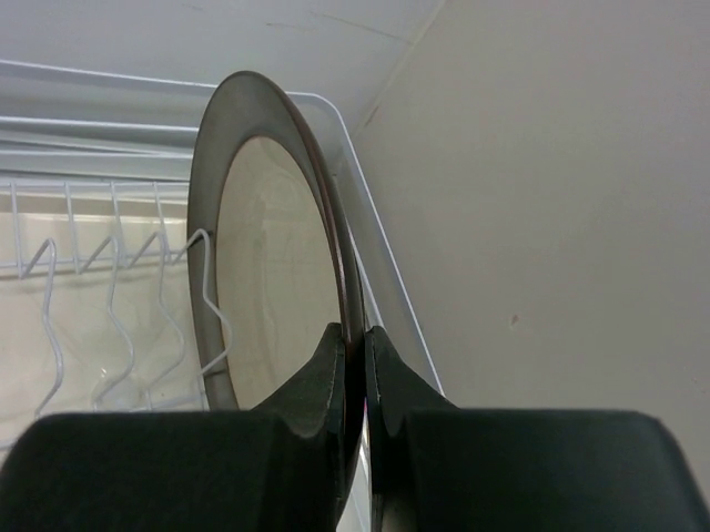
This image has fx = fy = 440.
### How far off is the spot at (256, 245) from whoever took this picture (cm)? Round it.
23 cm.

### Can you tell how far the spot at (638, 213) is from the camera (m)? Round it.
I'd say 0.26 m.

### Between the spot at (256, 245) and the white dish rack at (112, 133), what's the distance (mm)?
About 233 mm apart.

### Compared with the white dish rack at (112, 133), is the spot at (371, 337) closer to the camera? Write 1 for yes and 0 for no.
1

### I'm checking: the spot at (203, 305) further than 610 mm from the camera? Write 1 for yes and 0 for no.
0

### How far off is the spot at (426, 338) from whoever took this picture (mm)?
I'd estimate 427 mm.

